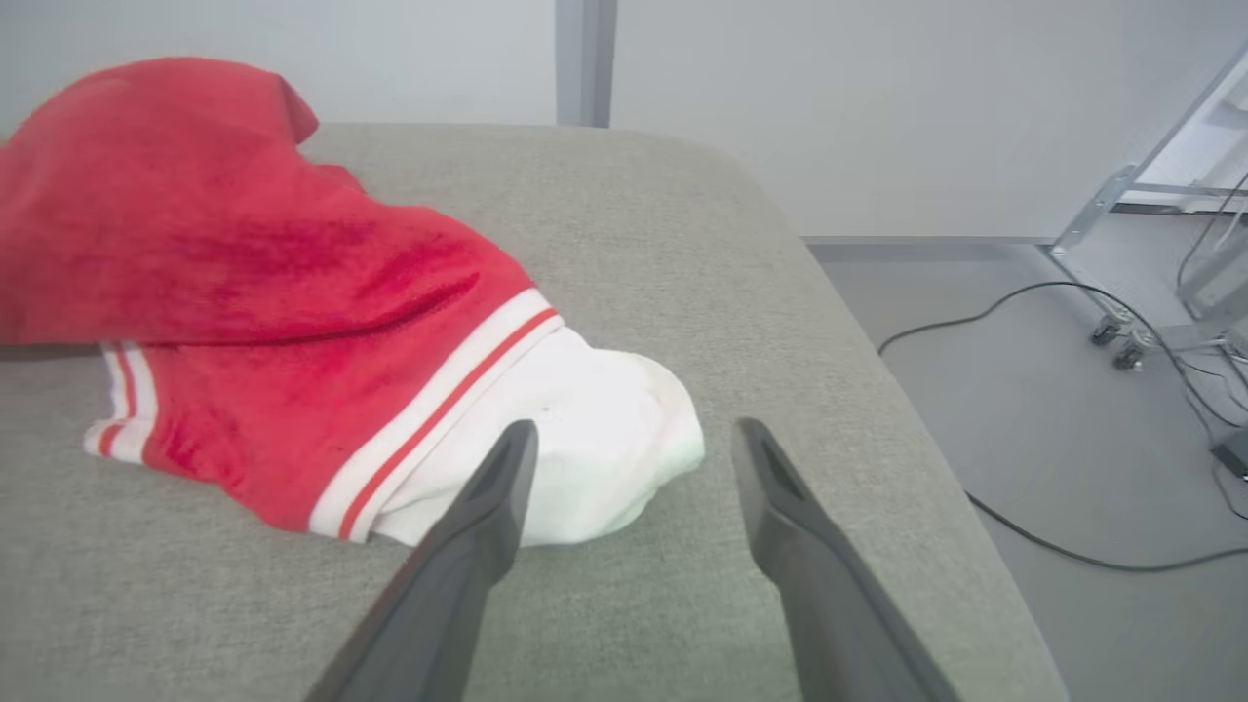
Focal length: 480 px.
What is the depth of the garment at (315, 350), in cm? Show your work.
Actual size ≈ 11.9 cm
Edge pixels: (215, 483), (424, 207)
Size in pixels = √((424 - 215)² + (483 - 207)²) = 346 px
Distance from the camera = focal length · actual size / size in pixels = 480 · 11.9 / 346 = 16.5 cm
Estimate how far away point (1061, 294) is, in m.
0.97
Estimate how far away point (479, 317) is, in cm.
17.6
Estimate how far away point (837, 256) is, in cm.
96.5
